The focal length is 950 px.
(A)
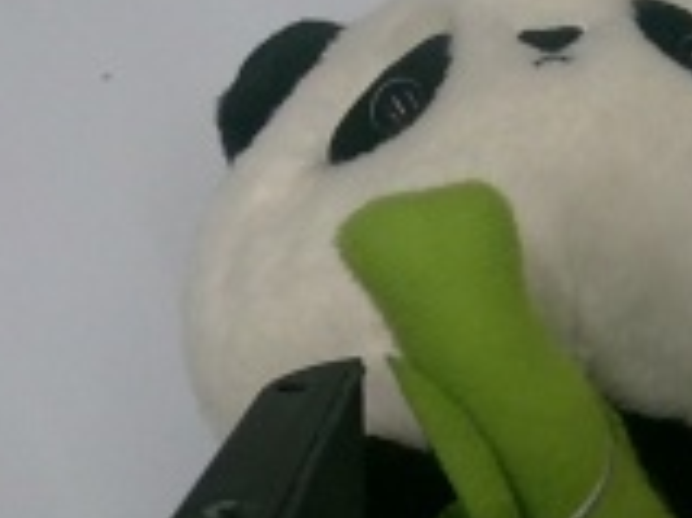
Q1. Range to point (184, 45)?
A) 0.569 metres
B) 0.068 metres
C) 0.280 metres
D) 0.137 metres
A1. C)

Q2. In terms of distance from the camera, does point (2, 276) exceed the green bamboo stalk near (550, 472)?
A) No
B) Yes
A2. B)

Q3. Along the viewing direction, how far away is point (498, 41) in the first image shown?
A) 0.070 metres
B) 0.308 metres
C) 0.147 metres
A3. C)

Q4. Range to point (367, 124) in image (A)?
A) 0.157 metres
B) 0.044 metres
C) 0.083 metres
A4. A)

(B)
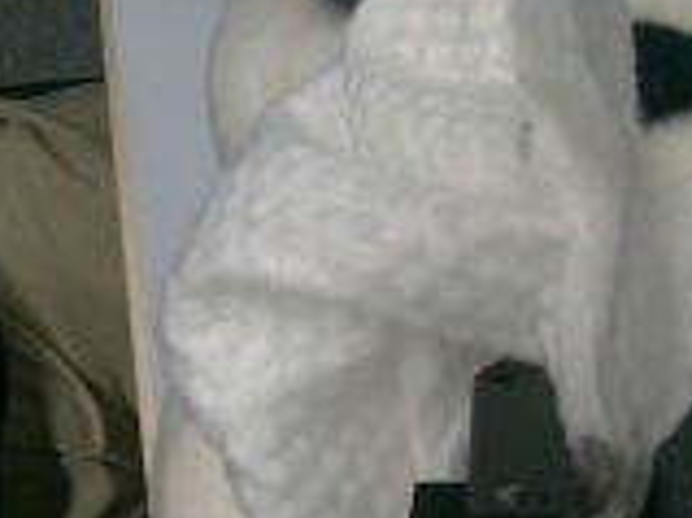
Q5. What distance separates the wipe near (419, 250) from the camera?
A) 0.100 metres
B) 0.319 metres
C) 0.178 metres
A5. A)

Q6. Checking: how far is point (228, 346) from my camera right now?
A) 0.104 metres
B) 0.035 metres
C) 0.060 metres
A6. A)

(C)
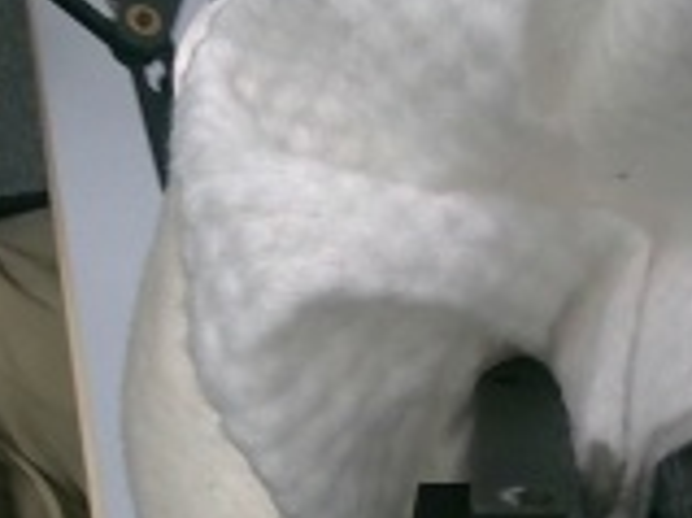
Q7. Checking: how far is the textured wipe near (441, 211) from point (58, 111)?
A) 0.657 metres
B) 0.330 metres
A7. B)

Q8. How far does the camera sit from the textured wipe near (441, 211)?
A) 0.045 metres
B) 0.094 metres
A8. B)

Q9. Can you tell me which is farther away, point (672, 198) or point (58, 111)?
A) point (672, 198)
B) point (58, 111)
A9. B)

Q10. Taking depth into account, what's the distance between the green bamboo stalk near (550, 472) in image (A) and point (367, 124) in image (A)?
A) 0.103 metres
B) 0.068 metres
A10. B)

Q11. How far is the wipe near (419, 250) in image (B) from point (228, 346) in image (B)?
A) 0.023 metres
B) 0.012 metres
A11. A)

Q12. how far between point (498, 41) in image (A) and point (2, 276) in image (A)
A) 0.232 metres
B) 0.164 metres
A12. B)

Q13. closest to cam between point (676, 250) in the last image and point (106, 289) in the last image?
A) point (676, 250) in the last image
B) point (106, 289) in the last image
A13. A)

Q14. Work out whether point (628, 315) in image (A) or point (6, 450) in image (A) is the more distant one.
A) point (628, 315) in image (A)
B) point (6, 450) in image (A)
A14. B)

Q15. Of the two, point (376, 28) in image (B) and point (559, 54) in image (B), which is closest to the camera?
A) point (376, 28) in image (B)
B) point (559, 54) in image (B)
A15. B)

